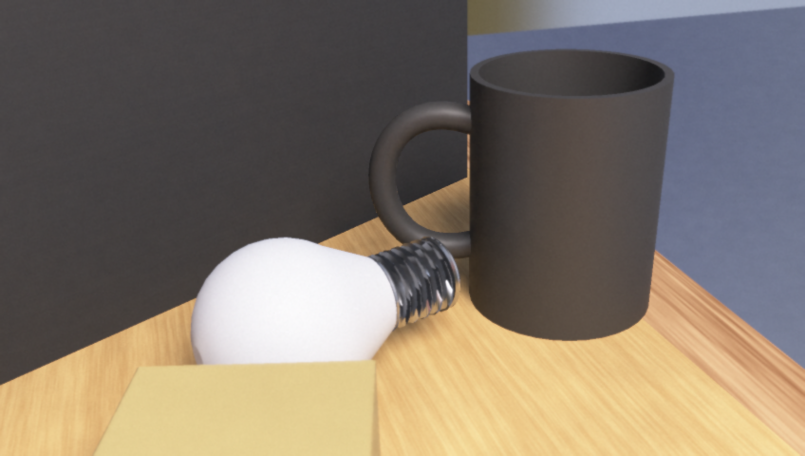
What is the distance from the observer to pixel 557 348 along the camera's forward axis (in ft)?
0.895

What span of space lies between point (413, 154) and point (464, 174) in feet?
0.146

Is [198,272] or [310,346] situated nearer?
[310,346]

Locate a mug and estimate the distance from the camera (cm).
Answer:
(550,187), 25.4 cm

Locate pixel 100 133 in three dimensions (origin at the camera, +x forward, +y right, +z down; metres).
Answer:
(0.265, -0.101, -0.032)

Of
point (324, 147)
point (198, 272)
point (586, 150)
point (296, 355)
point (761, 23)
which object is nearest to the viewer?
point (296, 355)

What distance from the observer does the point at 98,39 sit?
256mm

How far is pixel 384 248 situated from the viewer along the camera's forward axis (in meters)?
0.347

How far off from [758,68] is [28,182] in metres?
4.308

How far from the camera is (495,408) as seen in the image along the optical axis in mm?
244

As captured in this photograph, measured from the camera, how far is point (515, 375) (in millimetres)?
259

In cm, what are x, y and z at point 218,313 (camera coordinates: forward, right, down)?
(21.7, -5.0, 2.3)

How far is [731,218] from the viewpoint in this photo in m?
2.421

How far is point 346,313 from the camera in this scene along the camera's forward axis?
22.2cm

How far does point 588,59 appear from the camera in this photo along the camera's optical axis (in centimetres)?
29.7

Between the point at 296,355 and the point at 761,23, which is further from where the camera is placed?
the point at 761,23

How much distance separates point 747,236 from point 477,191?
225.6 centimetres

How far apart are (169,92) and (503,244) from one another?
128 mm
